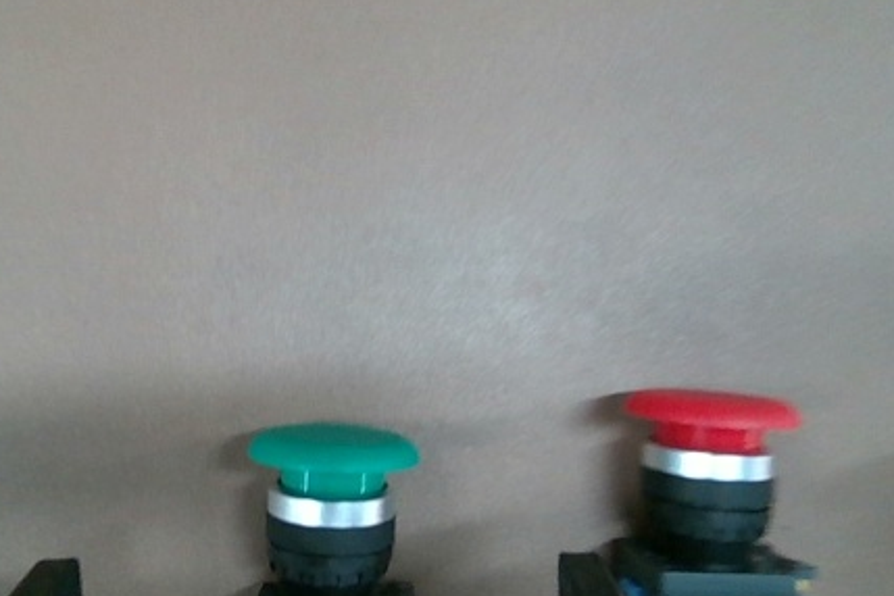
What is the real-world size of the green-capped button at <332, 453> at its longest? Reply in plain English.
It comes to about 35 mm.

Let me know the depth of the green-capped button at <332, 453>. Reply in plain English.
171 mm or so.

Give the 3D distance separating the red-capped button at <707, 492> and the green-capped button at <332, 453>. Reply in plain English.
Best guess: 84 mm.

